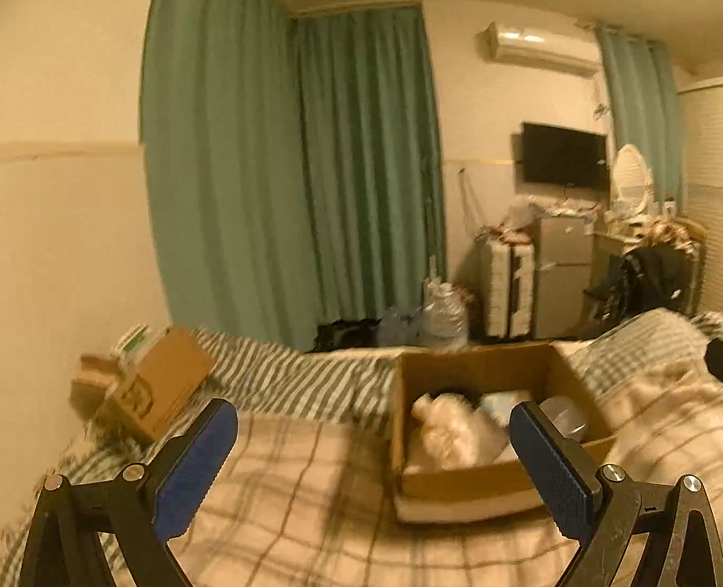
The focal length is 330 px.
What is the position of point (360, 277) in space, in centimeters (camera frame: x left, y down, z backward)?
(0.6, -11.3, -241.6)

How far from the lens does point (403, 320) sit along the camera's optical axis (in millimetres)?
1987

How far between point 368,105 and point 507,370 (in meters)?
2.186

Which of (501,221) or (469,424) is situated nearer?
(469,424)

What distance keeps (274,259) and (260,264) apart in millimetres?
133

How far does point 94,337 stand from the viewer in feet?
1.601

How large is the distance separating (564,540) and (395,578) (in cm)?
16.8

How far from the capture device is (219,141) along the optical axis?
1064 millimetres

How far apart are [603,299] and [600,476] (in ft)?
5.579

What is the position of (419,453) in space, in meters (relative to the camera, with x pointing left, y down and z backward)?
(-0.061, 0.169, -0.317)

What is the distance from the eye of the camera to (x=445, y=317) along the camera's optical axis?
169.5 cm

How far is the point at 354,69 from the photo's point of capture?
1.992 metres

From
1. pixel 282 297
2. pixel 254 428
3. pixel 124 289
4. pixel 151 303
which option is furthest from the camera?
pixel 282 297

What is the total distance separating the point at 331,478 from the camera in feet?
1.024

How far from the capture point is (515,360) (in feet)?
1.297

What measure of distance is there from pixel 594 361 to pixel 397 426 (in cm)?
38.3

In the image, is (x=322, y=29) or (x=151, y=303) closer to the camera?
(x=151, y=303)

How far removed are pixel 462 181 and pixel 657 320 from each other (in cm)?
188.8

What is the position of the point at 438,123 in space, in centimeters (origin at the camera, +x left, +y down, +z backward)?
(-51.3, -117.4, -201.5)

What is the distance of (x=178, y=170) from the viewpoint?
0.846 m

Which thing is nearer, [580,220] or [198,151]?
[198,151]

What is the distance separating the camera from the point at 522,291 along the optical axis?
5.966 ft

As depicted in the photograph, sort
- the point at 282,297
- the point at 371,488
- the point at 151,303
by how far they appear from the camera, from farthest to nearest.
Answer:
the point at 282,297 → the point at 151,303 → the point at 371,488
